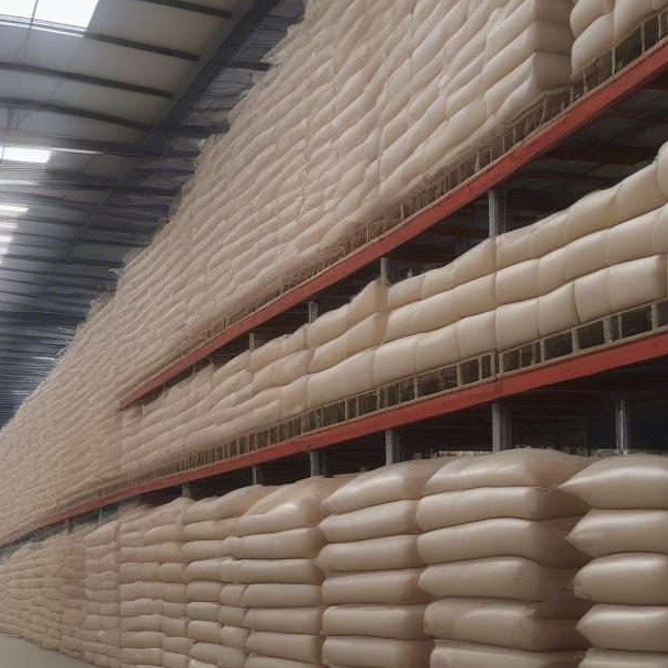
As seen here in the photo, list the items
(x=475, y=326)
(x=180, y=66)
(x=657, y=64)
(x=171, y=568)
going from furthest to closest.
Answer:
1. (x=180, y=66)
2. (x=171, y=568)
3. (x=475, y=326)
4. (x=657, y=64)

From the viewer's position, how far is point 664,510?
223 inches

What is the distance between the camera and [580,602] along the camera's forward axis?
655 cm

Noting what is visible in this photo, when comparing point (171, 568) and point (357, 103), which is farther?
point (171, 568)

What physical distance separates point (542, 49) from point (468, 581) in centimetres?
303

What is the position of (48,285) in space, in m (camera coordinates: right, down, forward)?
(-5.68, -0.97, 26.65)

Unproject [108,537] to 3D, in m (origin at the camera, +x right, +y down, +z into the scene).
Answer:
(-2.92, 2.63, 17.08)

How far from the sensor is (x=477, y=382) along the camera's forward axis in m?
8.02

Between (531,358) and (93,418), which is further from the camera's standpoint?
(93,418)

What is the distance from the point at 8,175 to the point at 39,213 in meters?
2.33

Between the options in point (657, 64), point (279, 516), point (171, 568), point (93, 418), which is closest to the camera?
point (657, 64)

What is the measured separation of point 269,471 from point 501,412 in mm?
6407

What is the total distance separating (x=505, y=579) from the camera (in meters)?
6.61

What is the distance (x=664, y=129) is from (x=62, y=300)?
20.6 meters

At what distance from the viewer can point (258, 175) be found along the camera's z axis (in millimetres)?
12546

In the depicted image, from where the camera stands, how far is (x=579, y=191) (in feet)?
32.6

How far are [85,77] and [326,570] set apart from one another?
9.64m

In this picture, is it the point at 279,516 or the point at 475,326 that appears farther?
the point at 279,516

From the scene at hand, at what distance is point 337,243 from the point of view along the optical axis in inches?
414

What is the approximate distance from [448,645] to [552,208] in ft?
11.4

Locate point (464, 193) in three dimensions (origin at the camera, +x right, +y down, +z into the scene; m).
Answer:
(0.84, -0.90, 8.56)

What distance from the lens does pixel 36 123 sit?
18.0 metres

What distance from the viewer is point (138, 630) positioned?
14.8m
